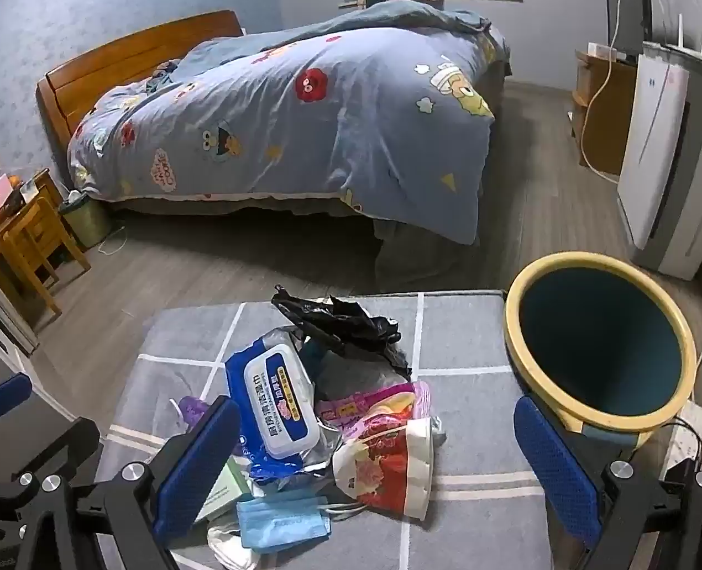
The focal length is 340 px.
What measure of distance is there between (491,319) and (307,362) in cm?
21.6

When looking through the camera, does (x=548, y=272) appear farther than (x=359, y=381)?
Yes

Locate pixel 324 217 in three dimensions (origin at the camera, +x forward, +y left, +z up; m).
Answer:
(1.037, 0.082, 0.209)

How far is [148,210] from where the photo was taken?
122.9 centimetres

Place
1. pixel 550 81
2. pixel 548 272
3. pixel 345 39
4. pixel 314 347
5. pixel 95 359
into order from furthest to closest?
pixel 550 81
pixel 95 359
pixel 345 39
pixel 548 272
pixel 314 347

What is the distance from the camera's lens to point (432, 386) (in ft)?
1.074

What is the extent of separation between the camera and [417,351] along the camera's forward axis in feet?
1.191

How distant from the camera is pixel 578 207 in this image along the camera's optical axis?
90.6 cm

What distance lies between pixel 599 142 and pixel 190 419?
60.64 inches

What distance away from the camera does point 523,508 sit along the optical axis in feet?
0.704

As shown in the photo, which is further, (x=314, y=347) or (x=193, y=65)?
(x=193, y=65)

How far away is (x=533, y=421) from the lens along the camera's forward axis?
0.290ft

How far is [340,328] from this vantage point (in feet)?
0.914

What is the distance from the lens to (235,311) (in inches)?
18.13

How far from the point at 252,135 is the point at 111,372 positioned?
69.9cm

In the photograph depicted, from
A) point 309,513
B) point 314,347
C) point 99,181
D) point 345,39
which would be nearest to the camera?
point 309,513

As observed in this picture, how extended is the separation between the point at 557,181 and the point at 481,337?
1.012m

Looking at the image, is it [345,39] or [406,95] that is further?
[345,39]

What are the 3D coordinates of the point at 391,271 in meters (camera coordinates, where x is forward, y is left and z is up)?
(0.775, -0.091, 0.031)

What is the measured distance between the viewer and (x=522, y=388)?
299 mm

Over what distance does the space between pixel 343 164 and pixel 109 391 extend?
781mm

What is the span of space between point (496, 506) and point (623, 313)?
13.21 inches

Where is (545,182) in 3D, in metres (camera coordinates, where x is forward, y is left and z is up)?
(1.041, -0.687, 0.381)
